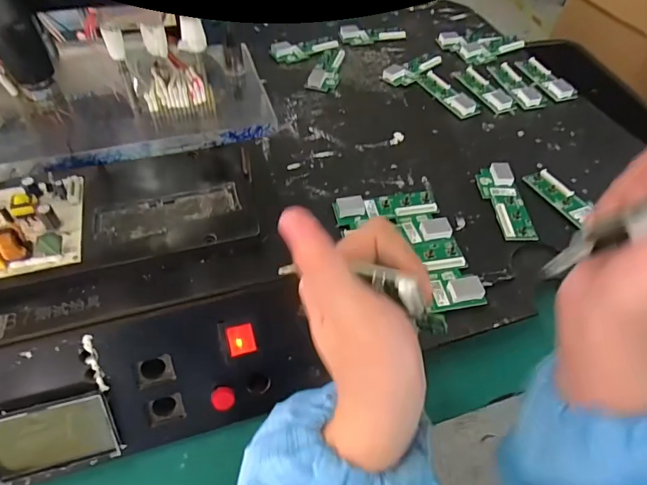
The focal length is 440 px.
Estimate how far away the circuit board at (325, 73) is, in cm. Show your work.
Edges: (336, 48), (320, 92)
Actual size ≈ 6.4 cm
Size in pixels = √((336 − 320)² + (92 − 48)²) = 47 px
Distance from the camera = focal length × actual size ÷ size in pixels = 440 × 6.4 ÷ 47 = 59.9 cm
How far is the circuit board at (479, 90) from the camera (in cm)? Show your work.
Edges: (464, 69), (512, 112)
Actual size ≈ 8.6 cm
Size in pixels = √((512 − 464)² + (112 − 69)²) = 64 px
Distance from the camera = focal length × actual size ÷ size in pixels = 440 × 8.6 ÷ 64 = 59.1 cm
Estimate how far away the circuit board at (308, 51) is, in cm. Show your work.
Edges: (269, 51), (338, 46)
Actual size ≈ 10.0 cm
Size in pixels = √((338 − 269)² + (51 − 46)²) = 69 px
Distance from the camera = focal length × actual size ÷ size in pixels = 440 × 10.0 ÷ 69 = 63.8 cm
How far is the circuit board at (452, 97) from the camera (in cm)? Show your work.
Edges: (424, 74), (474, 115)
Actual size ≈ 8.5 cm
Size in pixels = √((474 − 424)² + (115 − 74)²) = 65 px
Distance from the camera = focal length × actual size ÷ size in pixels = 440 × 8.5 ÷ 65 = 57.5 cm
